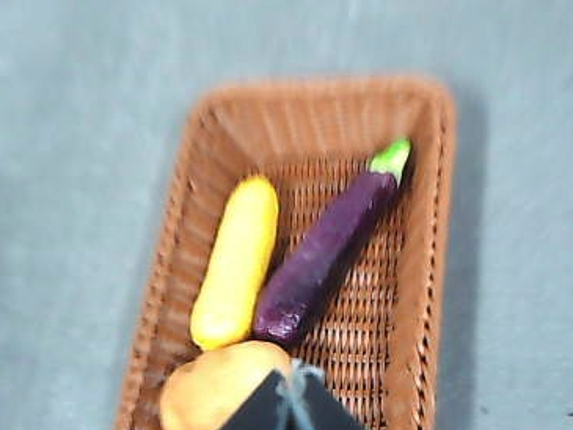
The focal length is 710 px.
For the potato versus the shallow brown woven wicker basket, closer to the camera is the potato.
The maximum extent of the glossy dark purple eggplant is roughly 7 inches.
